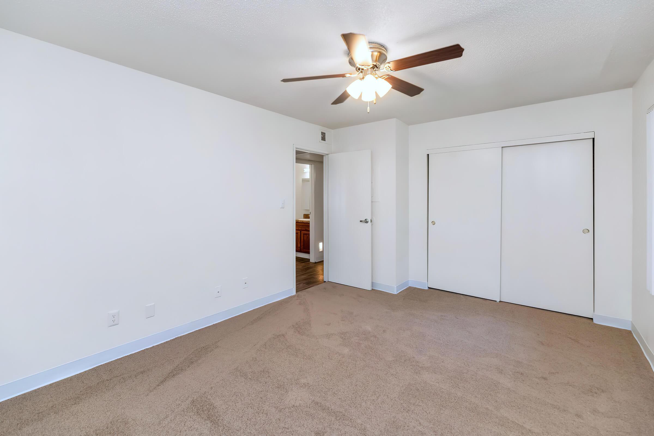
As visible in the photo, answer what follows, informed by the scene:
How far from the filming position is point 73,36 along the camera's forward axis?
6.58ft

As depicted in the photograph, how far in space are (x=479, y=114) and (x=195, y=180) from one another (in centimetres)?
347

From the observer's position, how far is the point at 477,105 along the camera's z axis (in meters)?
3.42

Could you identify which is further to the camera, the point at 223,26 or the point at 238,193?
the point at 238,193

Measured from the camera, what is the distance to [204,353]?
8.21 ft

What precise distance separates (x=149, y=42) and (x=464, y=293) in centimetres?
428

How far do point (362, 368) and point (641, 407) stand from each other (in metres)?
1.72

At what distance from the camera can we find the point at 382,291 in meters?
4.16

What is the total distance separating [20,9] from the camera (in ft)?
5.65

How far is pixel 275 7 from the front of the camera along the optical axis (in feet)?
5.61

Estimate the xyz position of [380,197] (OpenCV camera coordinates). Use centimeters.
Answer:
(74, -28, 415)

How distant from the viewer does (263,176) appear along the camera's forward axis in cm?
356

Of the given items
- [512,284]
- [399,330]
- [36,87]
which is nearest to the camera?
[36,87]

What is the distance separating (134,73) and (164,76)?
0.24 meters

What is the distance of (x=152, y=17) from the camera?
1.81 meters

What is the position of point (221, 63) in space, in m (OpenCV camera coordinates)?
(-0.84, -1.25, 2.39)

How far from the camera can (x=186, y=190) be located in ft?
9.37

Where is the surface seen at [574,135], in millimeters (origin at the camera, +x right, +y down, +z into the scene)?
(2666, -887, 3195)

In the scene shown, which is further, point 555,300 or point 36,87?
point 555,300

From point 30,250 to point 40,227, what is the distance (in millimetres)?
163

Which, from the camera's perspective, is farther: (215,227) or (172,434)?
(215,227)

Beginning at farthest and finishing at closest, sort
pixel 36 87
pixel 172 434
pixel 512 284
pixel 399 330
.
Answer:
pixel 512 284 > pixel 399 330 > pixel 36 87 > pixel 172 434

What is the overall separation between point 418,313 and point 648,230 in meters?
2.06
